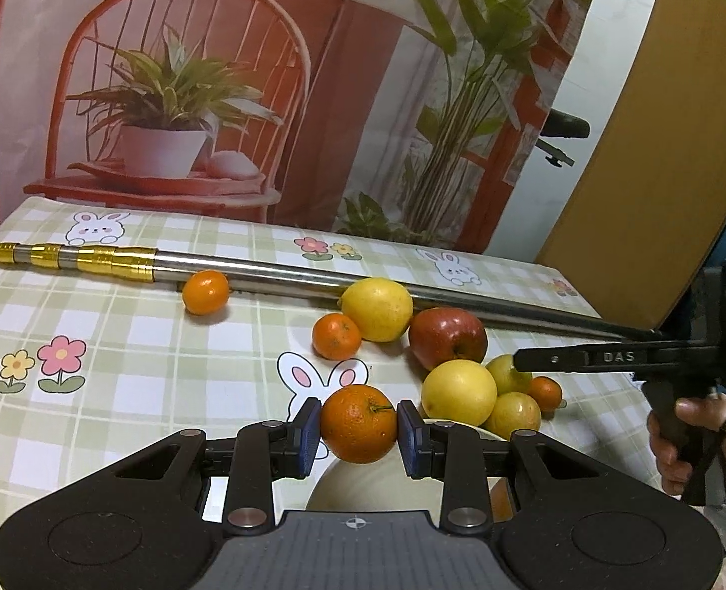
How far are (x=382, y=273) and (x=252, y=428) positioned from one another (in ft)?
1.13

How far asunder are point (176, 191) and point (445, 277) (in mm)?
438

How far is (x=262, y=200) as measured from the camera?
0.61 meters

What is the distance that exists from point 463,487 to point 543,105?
2.676ft

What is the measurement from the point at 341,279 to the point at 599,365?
0.23 metres

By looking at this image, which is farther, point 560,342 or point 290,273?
point 560,342

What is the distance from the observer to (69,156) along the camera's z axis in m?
0.42

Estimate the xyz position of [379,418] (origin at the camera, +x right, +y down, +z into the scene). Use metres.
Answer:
(0.006, 0.048, 0.141)

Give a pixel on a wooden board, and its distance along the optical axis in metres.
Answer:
(653, 157), 0.501 metres

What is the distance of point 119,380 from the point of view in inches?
8.21

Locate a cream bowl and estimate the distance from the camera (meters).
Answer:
(374, 486), 0.207 meters

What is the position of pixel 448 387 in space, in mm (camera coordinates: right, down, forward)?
(60, 64, 252)

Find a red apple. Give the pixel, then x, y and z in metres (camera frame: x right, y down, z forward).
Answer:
(447, 337), at (0.067, 0.033, 0.288)

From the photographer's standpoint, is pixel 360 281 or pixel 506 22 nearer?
pixel 360 281

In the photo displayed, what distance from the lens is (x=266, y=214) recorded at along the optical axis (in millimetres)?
631

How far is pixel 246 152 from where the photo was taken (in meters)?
0.55

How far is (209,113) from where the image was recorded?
1.579ft

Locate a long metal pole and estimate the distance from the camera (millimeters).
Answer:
(314, 279), 332 millimeters

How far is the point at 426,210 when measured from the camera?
730 millimetres

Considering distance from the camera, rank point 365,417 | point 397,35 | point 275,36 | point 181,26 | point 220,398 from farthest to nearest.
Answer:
point 397,35, point 275,36, point 181,26, point 220,398, point 365,417

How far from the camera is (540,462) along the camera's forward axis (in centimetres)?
7.4
